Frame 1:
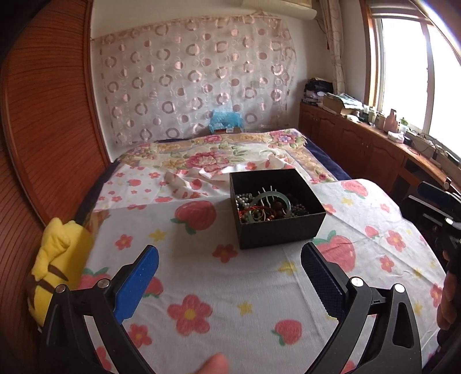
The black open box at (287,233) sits 0.240 m from the camera.
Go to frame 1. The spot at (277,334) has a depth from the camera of 0.151 m.
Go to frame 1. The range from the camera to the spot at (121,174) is 0.879 m.
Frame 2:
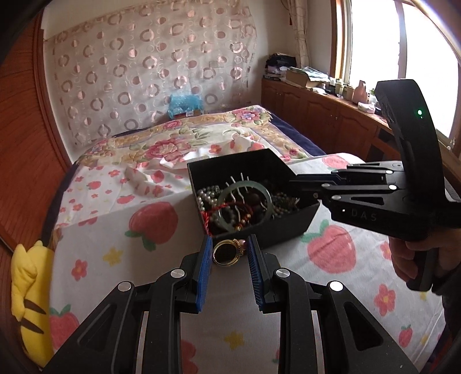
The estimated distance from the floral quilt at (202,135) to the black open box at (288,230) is 0.980 m.
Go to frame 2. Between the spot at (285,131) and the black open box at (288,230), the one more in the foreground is the black open box at (288,230).
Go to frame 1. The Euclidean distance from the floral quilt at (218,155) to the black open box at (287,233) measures 0.977 m.
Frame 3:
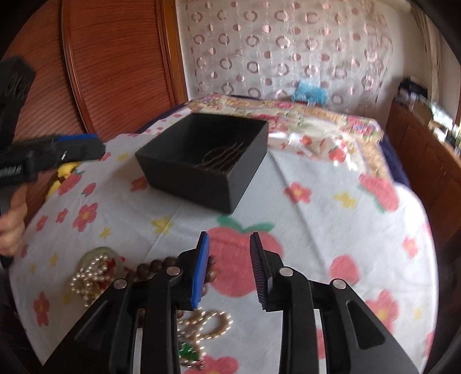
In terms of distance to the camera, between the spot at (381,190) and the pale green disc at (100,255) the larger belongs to the spot at (381,190).
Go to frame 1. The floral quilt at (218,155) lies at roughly 1.149 m from the camera.
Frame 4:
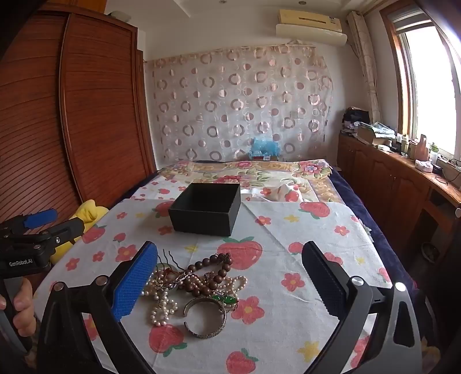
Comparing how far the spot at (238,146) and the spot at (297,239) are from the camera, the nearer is the spot at (297,239).
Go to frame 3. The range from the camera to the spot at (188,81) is 1.929 m.
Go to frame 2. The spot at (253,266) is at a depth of 0.087 m.
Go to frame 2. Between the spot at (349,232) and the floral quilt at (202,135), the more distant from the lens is the floral quilt at (202,135).
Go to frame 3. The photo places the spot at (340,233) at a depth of 0.159 m.
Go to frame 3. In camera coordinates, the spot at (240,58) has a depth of 1.531 m.
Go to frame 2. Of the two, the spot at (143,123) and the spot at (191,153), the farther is the spot at (143,123).
